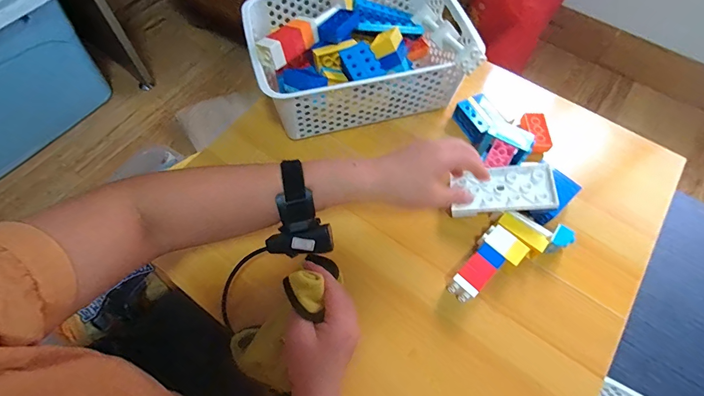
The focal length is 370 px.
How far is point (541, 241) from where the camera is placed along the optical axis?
0.47 m

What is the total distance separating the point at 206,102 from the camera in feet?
3.82

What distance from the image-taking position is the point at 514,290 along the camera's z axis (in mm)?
465

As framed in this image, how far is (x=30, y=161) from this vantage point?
3.563 ft

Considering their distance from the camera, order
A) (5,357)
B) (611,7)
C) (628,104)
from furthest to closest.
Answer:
1. (611,7)
2. (628,104)
3. (5,357)

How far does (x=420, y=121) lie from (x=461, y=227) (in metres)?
0.20

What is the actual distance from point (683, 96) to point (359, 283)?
57.34 inches

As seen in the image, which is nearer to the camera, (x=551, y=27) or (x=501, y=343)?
(x=501, y=343)

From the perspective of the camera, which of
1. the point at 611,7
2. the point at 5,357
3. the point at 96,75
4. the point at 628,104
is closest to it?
the point at 5,357

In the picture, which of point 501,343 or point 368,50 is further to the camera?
point 368,50

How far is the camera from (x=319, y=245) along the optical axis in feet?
1.32

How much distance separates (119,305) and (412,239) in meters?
0.54

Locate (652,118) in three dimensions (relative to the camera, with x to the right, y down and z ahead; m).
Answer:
(1.025, -0.270, 1.264)

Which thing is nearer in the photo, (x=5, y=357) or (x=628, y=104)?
(x=5, y=357)

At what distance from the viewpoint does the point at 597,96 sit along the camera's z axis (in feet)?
4.30

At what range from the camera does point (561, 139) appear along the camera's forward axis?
621mm

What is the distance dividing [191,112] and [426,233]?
3.091ft

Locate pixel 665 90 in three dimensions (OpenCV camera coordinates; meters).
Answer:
(1.094, -0.376, 1.293)

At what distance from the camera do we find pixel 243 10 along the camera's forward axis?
54.8 centimetres

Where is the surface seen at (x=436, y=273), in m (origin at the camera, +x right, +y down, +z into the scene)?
(0.109, 0.096, 0.475)

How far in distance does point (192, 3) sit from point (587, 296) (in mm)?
1573

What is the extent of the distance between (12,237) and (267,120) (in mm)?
374

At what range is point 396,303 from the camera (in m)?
0.45
